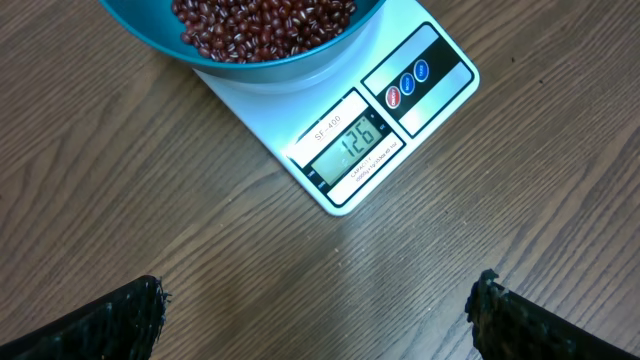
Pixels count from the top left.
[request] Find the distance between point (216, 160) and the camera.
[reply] 10 inches
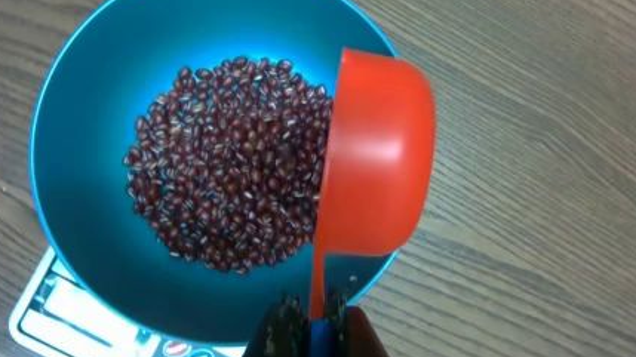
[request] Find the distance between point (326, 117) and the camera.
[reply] 10 inches
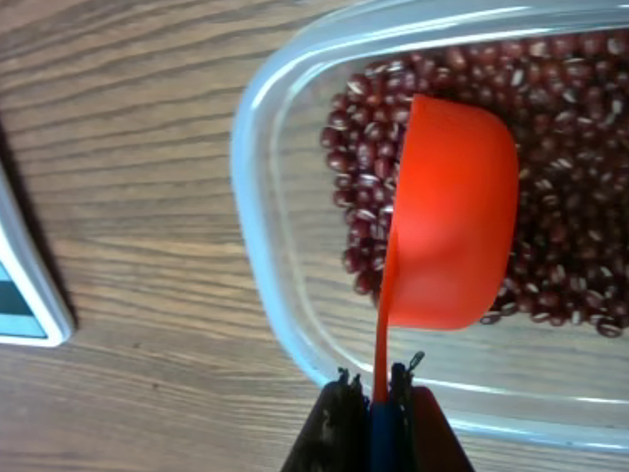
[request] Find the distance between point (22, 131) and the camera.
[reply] 11 inches
